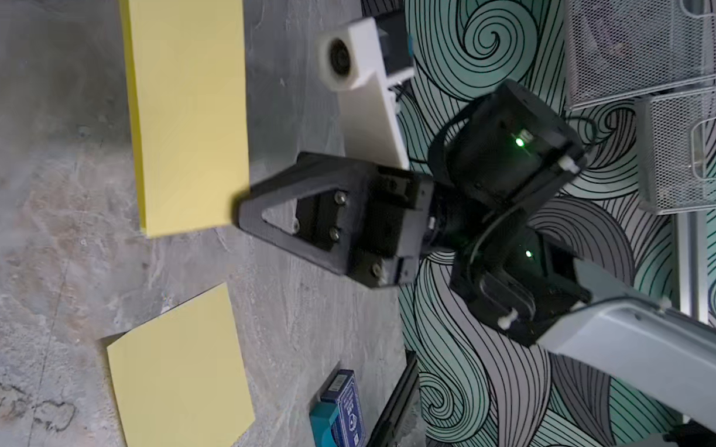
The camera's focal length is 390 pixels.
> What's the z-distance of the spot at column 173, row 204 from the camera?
192 millimetres
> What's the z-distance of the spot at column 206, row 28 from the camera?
194 millimetres
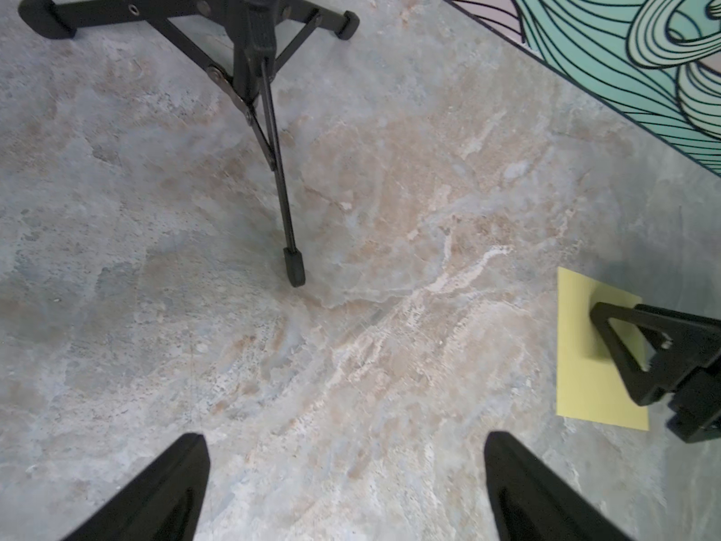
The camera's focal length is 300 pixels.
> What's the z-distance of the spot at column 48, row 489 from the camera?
134 millimetres
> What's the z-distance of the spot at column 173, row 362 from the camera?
163 millimetres
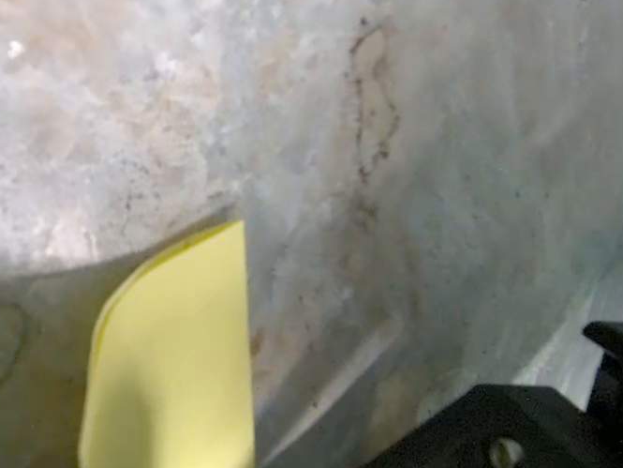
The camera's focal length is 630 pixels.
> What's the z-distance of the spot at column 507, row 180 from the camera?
186 millimetres
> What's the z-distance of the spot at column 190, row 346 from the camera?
103 millimetres
